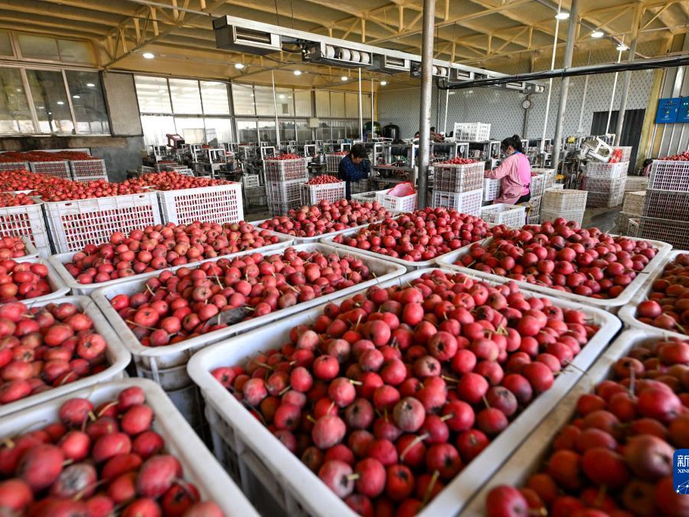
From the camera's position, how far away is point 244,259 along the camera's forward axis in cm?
227

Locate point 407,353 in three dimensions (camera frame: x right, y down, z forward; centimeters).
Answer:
(22, 33, 132)

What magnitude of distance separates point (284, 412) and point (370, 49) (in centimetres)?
605

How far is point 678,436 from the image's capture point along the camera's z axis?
0.81 metres

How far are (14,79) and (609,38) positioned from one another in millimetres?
16703

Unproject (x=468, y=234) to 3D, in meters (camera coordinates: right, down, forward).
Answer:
(0.92, -0.17, 2.80)

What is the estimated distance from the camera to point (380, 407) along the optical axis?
3.62 feet

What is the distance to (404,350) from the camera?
135 centimetres

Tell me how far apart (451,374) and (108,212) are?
363 centimetres

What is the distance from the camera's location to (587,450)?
862 mm

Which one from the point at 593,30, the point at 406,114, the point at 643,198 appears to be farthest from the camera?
the point at 406,114

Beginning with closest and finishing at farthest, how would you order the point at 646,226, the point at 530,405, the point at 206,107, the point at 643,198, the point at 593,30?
1. the point at 530,405
2. the point at 646,226
3. the point at 643,198
4. the point at 593,30
5. the point at 206,107

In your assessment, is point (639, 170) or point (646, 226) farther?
point (639, 170)

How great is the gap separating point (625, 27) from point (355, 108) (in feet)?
39.5

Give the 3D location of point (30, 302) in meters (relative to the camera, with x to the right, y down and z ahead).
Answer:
(-1.42, 0.20, 1.77)

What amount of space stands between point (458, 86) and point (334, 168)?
3.54 metres

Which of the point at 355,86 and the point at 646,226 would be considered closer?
the point at 646,226

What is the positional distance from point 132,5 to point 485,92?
40.8 ft

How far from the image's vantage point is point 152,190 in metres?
4.14

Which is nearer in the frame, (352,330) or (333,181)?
(352,330)

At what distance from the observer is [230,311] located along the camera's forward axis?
5.69ft

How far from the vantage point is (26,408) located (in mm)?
1117

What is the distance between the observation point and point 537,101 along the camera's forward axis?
45.9ft
